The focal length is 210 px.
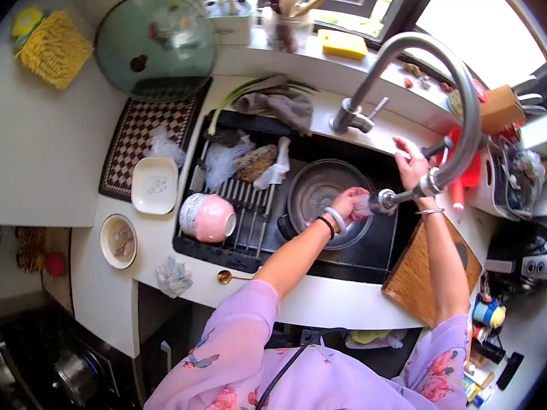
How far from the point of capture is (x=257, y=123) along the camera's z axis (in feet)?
1.694

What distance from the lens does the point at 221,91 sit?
1.669ft

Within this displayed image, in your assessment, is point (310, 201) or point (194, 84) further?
point (310, 201)

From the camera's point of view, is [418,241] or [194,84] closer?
[418,241]

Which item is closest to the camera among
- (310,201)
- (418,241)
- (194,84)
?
(418,241)

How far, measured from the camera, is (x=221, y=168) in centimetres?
54.9

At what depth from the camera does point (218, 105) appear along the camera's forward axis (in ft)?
1.645

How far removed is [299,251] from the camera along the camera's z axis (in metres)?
0.373

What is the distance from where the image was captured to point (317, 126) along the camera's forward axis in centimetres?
49.3

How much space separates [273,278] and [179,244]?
0.935 ft

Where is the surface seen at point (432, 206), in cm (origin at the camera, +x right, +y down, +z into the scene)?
(44.1, 0.2, 46.0)

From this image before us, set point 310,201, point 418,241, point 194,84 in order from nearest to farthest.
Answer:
point 418,241
point 194,84
point 310,201

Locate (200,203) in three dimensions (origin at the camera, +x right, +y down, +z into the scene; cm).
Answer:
(-17.1, -0.3, 47.2)

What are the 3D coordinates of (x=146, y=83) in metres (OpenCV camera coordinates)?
(-0.428, -0.418, 0.533)

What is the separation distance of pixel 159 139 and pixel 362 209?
1.779 ft

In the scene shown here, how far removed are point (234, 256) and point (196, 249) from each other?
0.098 metres

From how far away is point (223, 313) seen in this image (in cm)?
25.2

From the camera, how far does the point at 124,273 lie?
471 mm

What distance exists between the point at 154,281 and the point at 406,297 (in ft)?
2.225

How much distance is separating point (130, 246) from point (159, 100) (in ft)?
1.441

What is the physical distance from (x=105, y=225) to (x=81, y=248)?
23.3cm

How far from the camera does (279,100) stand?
45.2 cm
